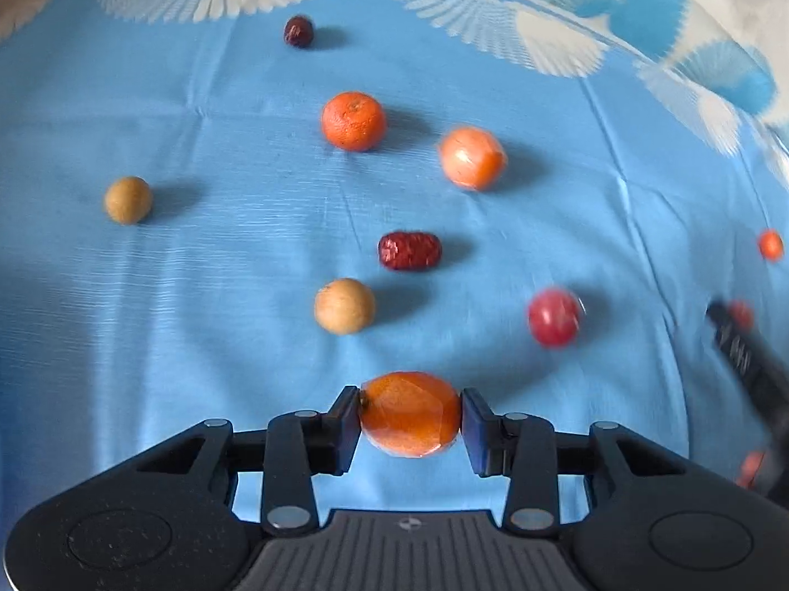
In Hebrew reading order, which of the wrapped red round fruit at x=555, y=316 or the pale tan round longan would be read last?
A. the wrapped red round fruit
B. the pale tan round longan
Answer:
B
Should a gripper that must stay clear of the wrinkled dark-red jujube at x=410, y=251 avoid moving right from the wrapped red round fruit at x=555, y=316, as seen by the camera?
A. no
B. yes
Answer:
A
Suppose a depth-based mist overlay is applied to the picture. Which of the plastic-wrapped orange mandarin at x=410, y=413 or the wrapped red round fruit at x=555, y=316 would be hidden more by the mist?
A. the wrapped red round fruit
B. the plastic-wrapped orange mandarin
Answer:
A
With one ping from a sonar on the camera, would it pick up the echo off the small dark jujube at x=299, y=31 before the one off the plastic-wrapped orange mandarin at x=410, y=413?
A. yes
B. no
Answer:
B
